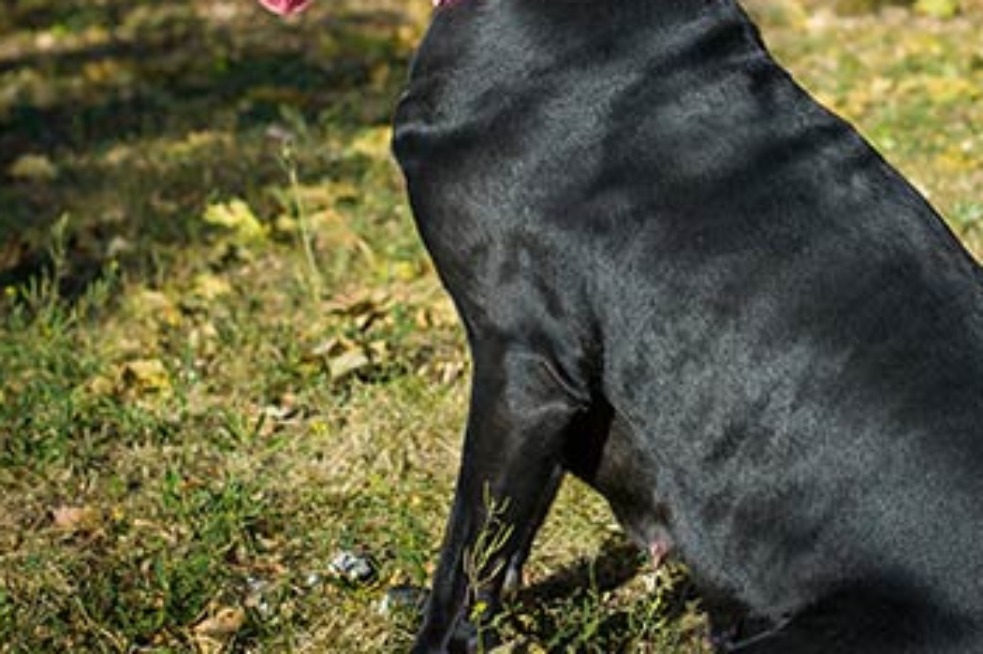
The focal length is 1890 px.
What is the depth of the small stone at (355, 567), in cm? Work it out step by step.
Endpoints: (328, 562), (377, 572)
Actual size ≈ 10.9 cm
Apparent size = √((377 - 328)² + (572 - 562)²) = 50 px
Depth = focal length × actual size / apparent size = 1890 × 10.9 / 50 = 412.0 cm
